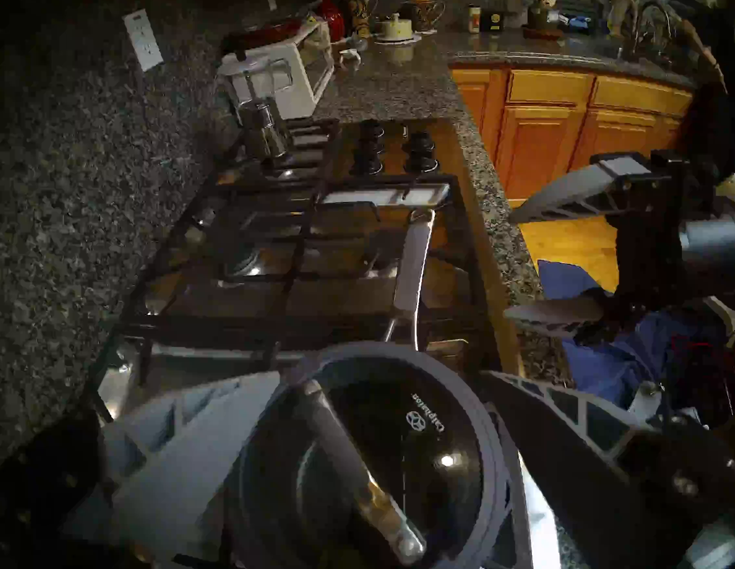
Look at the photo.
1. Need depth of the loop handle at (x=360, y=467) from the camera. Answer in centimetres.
11.9 cm.
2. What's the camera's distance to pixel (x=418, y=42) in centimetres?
135.1 cm.
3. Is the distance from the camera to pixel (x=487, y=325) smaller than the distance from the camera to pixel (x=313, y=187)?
Yes.
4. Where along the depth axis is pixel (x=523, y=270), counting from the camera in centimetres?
40.3 cm.
